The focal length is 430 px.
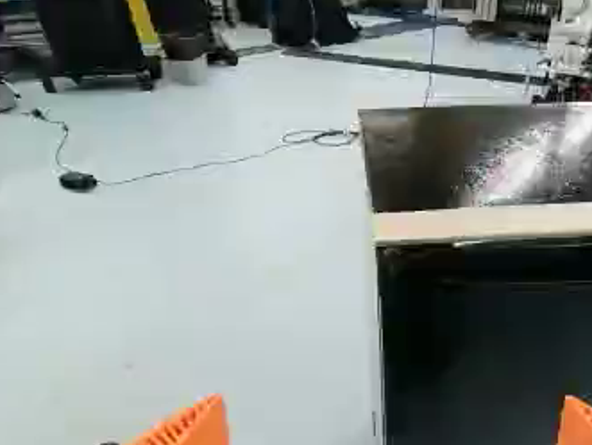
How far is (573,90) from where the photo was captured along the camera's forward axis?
2600mm

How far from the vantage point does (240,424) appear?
1129 millimetres

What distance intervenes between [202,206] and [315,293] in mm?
935

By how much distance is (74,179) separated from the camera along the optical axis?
261.3 centimetres

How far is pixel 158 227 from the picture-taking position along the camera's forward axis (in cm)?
216.8

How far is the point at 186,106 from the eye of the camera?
3855mm

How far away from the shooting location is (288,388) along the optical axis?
3.958ft

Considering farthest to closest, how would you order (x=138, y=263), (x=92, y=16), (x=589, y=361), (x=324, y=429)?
(x=92, y=16)
(x=138, y=263)
(x=324, y=429)
(x=589, y=361)

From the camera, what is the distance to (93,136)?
11.137 ft

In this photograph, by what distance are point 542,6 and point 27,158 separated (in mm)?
5243

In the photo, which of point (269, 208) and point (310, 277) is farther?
point (269, 208)

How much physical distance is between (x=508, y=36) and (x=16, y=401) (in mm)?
6088

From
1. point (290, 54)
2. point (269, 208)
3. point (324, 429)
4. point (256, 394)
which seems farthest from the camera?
point (290, 54)

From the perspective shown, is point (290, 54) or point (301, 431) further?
point (290, 54)

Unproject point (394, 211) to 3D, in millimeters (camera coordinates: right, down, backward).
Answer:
(95, -11, -415)

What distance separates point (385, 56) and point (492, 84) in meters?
1.505

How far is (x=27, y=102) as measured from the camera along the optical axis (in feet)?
14.214

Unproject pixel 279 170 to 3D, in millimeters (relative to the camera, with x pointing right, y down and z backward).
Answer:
(-72, -276, -2610)

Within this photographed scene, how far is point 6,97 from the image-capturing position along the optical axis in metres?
4.291

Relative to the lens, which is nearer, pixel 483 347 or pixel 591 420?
pixel 591 420

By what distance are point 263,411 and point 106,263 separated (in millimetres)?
1078

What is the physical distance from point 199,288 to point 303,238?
486mm

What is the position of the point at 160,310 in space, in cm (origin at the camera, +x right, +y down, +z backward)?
(-46.9, 32.0, -162.1)
